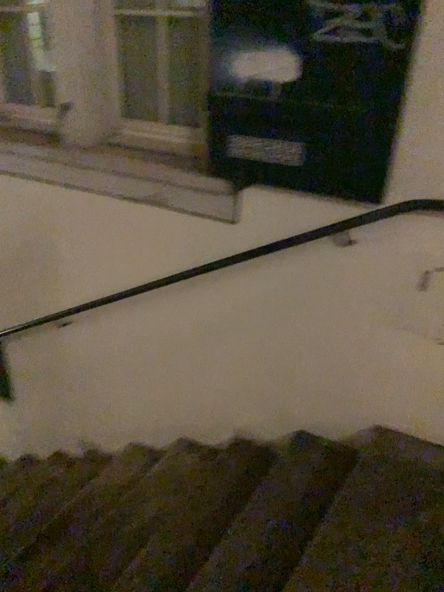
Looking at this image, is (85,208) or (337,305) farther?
(85,208)

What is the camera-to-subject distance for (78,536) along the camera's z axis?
7.01 feet

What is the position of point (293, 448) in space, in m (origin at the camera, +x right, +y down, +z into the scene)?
(0.30, 0.65, 2.00)

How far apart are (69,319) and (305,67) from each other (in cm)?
164

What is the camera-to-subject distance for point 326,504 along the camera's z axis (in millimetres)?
1739

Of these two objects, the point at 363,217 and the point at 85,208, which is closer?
the point at 363,217

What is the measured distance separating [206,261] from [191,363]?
20.2 inches

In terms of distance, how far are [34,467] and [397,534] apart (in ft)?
7.39

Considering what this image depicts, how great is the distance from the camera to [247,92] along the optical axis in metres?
1.54

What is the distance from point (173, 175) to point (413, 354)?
1081 mm

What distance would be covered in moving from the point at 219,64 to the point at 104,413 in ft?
6.12

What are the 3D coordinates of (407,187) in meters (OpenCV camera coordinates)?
(0.56, -0.31, 1.49)

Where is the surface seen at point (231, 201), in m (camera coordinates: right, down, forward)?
(0.04, -0.32, 1.79)

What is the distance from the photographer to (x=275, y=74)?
1476mm

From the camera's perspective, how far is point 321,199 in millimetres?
1605

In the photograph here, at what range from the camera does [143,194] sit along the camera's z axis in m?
1.94

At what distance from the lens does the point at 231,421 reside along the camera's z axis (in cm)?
223

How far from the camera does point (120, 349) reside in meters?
2.38

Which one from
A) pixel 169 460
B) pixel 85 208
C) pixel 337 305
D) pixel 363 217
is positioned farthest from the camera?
pixel 169 460

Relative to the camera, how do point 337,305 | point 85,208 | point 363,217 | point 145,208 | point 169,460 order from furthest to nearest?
point 169,460
point 85,208
point 145,208
point 337,305
point 363,217

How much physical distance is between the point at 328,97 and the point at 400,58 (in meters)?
0.21

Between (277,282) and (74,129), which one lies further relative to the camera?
(74,129)

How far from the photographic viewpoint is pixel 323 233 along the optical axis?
1.67 metres
